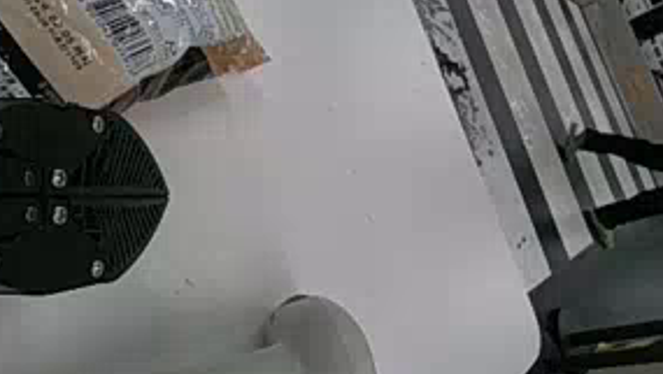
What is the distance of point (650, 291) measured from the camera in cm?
385.6

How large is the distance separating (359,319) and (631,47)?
770.8 centimetres

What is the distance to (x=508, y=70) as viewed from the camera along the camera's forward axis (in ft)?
10.403

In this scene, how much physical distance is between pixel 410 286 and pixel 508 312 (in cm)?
15.5

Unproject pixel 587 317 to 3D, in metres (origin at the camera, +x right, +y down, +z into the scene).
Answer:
(1.385, 0.709, 2.760)

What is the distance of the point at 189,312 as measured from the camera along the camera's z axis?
0.246m

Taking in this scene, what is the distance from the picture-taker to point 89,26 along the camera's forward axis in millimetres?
201

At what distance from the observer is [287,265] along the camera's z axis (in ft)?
0.998

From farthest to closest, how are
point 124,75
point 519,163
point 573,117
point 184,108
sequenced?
1. point 573,117
2. point 519,163
3. point 184,108
4. point 124,75

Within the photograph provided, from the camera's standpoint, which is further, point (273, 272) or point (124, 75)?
point (273, 272)

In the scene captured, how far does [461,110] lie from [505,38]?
47.32 inches

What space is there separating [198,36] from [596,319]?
312.3cm

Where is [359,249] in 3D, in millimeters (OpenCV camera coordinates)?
(19, 45, 359)

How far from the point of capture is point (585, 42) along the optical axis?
523.9 centimetres

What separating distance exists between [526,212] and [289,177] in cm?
251.5

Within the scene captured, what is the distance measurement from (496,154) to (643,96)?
489.3 centimetres

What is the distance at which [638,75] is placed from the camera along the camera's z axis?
21.267 feet

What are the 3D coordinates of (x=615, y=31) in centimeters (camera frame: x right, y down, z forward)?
(356.5, -196.3, 644.6)

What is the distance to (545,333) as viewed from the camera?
222.4 centimetres

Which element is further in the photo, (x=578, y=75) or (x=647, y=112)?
(x=647, y=112)

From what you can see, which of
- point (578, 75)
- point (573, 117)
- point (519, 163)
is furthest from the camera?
point (578, 75)

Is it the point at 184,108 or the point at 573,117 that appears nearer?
the point at 184,108

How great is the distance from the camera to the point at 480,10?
3.189m
